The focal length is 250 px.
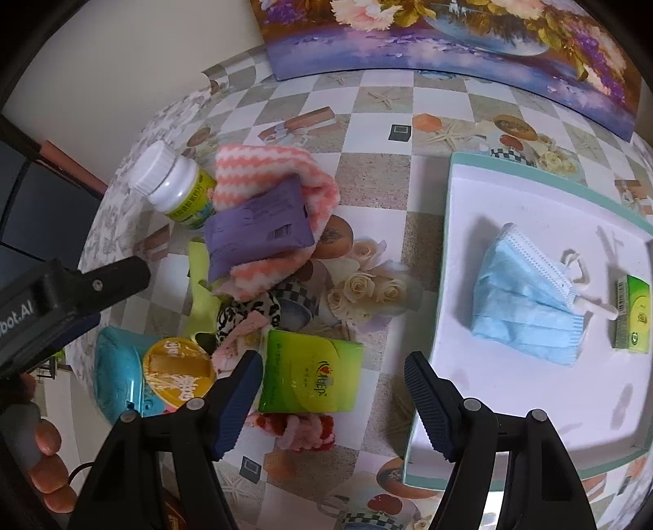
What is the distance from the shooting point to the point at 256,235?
0.566ft

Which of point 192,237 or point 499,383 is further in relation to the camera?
point 192,237

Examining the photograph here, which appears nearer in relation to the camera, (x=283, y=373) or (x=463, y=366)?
(x=283, y=373)

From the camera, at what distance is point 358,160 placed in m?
0.205

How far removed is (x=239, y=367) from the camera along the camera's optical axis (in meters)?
0.093

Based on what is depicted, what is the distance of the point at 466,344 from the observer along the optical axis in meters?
0.147

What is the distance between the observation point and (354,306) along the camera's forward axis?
0.578ft

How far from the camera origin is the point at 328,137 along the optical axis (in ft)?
0.728

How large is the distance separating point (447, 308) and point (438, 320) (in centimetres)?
1.5

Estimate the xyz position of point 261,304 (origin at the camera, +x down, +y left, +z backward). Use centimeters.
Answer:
(1.2, 4.9, -17.3)

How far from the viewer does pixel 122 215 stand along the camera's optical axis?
1.059 ft

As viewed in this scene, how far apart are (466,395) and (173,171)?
10.95 inches

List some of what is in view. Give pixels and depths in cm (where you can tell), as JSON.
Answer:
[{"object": "green tissue pack", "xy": [314, 375], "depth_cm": 12.9}, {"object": "white tray", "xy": [503, 380], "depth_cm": 13.2}, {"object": "small green box", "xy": [635, 314]}, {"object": "blue face mask", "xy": [527, 302], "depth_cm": 12.0}, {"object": "red-pink scrunchie", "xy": [302, 428], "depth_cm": 13.0}]

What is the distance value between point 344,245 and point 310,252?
0.091ft

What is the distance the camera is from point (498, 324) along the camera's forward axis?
0.126 metres

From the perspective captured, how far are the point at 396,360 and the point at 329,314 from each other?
0.187 feet

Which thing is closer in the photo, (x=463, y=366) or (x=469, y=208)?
(x=463, y=366)

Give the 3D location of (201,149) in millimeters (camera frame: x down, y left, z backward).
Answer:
(-197, 185, -286)
